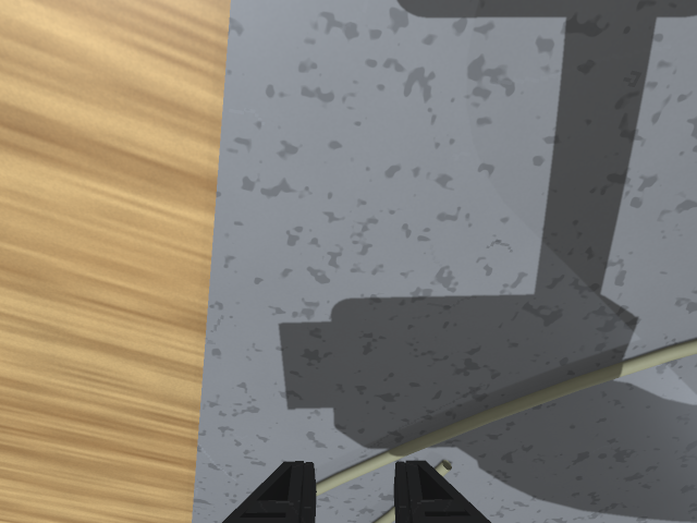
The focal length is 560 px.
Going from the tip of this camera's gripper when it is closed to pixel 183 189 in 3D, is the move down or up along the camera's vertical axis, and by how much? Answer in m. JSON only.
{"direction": "up", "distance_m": 0.060}

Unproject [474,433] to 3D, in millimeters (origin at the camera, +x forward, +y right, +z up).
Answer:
(186, 42, -57)

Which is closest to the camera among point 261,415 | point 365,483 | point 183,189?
point 183,189

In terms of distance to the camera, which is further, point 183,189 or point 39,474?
point 39,474

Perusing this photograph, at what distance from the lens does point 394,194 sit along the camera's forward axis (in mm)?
131

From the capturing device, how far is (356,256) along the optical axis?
5.57 inches

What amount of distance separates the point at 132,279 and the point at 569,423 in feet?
0.470

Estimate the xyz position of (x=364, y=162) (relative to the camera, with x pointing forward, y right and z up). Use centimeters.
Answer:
(12.6, 0.4, 2.2)

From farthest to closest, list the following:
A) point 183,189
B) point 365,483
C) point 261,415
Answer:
point 365,483 → point 261,415 → point 183,189

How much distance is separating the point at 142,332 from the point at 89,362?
21 mm

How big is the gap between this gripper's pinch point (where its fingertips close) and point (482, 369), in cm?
7.0

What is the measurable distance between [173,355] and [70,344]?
0.095 ft

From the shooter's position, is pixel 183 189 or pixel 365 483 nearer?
pixel 183 189

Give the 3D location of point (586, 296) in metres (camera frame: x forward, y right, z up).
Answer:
(0.151, 0.064, -0.010)

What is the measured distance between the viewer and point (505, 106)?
0.119 m

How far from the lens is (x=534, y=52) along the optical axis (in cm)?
11.2

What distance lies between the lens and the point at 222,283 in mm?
146

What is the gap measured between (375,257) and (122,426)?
10.6cm

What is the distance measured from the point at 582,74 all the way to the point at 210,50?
2.99 inches

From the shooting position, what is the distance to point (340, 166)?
0.126 m

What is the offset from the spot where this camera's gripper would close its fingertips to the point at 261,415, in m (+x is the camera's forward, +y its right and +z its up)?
(0.067, -0.029, -0.007)

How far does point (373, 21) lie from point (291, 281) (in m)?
0.067

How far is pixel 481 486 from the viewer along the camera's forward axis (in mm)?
205

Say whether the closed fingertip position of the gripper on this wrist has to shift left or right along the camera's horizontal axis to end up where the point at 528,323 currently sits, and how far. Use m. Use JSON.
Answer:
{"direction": "right", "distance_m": 0.049}

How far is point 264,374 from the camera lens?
16.7 centimetres

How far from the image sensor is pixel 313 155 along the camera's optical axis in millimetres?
124
